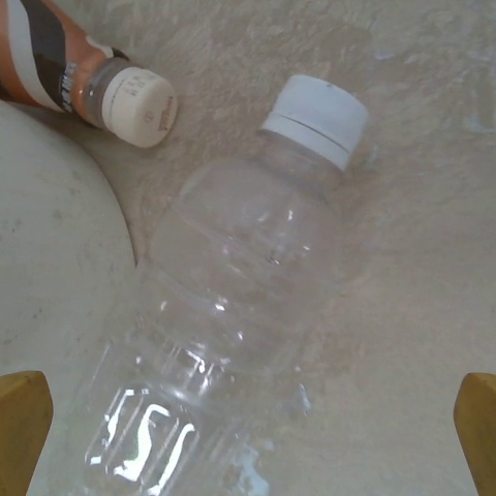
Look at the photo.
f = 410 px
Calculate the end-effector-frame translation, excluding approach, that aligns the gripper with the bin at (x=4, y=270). Left 79 millimeters and up 8 millimeters.
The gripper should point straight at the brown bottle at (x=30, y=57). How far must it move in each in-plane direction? Left 99 millimeters and up 67 millimeters.
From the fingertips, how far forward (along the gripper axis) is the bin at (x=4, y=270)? 41 millimeters.
